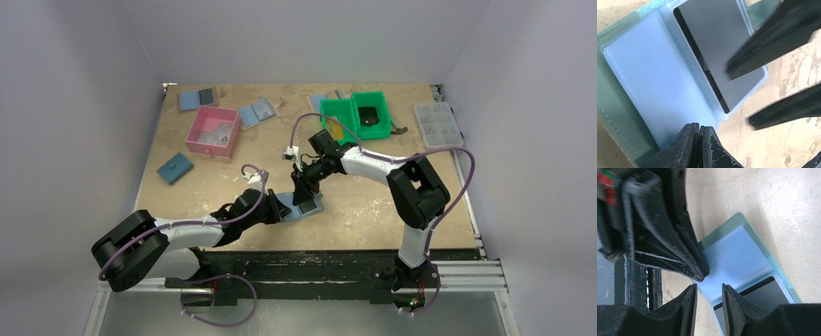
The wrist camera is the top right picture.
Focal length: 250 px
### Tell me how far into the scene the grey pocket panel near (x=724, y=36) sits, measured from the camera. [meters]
0.184 m

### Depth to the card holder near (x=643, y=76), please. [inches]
5.0 in

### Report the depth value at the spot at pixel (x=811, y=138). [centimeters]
31.8 cm

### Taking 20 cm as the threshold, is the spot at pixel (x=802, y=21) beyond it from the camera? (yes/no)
no

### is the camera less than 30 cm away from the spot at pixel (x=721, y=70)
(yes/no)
yes

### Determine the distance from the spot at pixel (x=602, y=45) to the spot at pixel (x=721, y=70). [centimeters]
9.1 cm

